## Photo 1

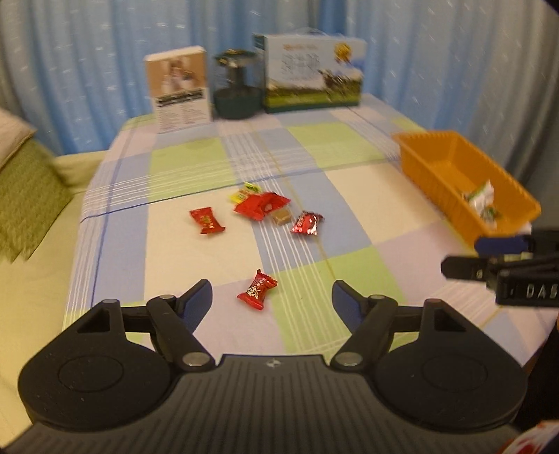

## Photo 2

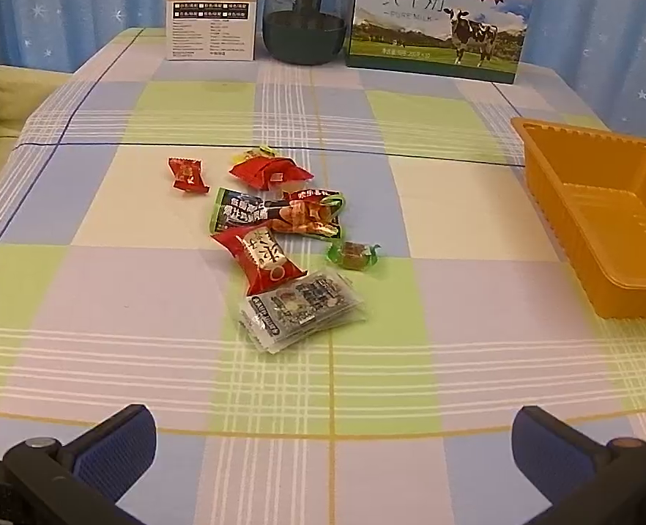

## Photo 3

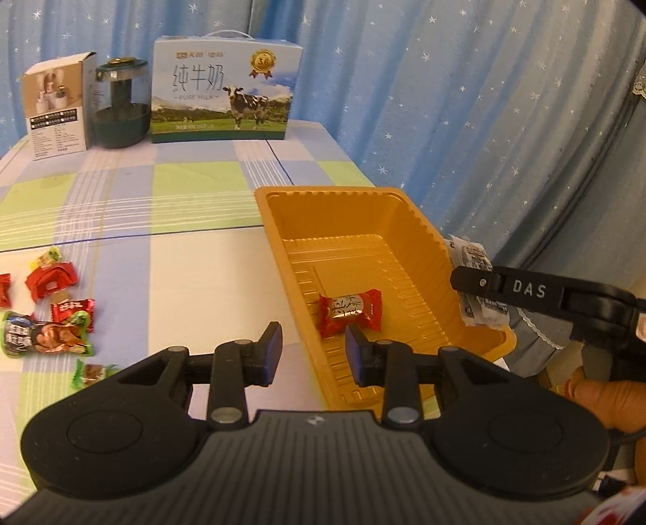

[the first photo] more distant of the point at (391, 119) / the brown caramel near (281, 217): The point at (391, 119)
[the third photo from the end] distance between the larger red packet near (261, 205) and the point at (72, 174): 1.057 meters
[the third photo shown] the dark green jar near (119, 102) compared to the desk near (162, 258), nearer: The desk
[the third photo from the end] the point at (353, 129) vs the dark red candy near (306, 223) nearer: The dark red candy near (306, 223)
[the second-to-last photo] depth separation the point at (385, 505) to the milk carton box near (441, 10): 0.450 meters
